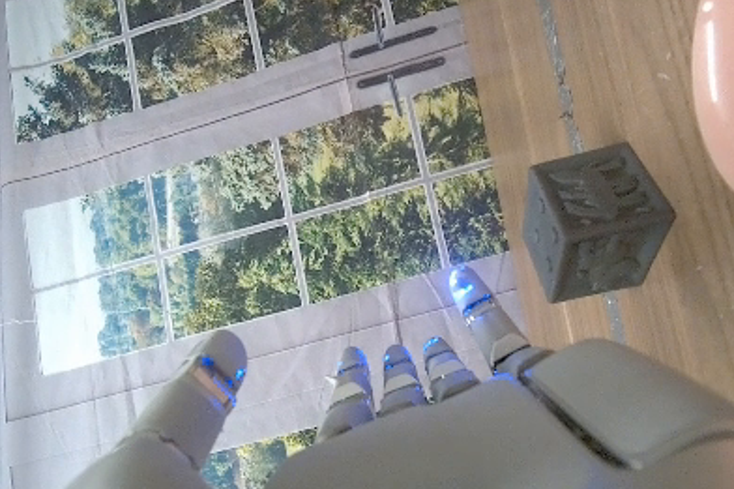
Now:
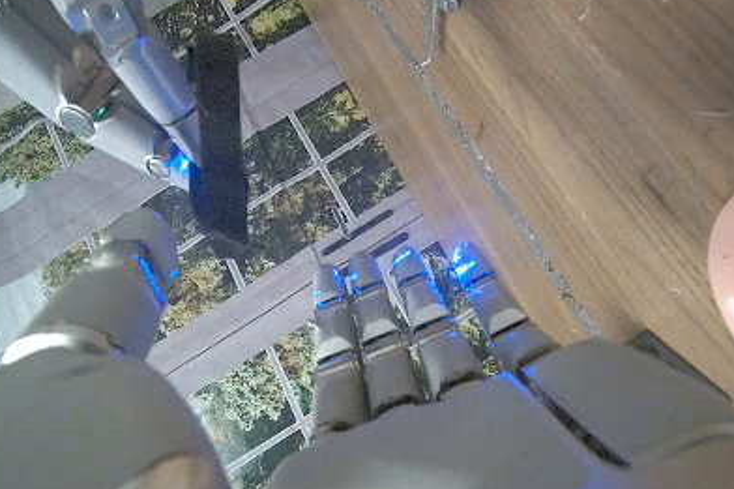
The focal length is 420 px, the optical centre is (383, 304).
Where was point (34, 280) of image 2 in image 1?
[57, 0]
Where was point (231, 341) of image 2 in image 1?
[238, 121]
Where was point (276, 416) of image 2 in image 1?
[266, 206]
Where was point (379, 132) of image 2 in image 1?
out of view
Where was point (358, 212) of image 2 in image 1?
[399, 20]
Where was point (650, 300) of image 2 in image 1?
[639, 100]
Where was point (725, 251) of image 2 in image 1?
out of view
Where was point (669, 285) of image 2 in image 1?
[660, 71]
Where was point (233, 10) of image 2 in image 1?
out of view
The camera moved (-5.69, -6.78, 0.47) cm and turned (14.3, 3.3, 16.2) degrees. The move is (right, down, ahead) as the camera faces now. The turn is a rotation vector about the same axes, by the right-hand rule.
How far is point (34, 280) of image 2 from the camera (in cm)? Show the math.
In image 1: (57, 0)
Lens distortion: small, but non-square pixels can throw off triangulation
Estimated depth ≈ 69.4 cm
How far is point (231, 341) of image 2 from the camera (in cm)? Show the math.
In image 1: (238, 121)
Lens distortion: small, but non-square pixels can throw off triangulation
Estimated depth ≈ 61.8 cm
